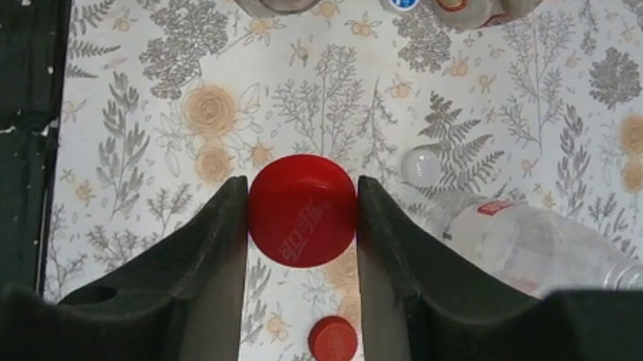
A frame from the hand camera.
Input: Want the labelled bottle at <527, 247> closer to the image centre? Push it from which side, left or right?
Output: right
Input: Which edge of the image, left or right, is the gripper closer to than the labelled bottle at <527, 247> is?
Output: left
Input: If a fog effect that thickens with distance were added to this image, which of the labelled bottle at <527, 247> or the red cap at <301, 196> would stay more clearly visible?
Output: the red cap
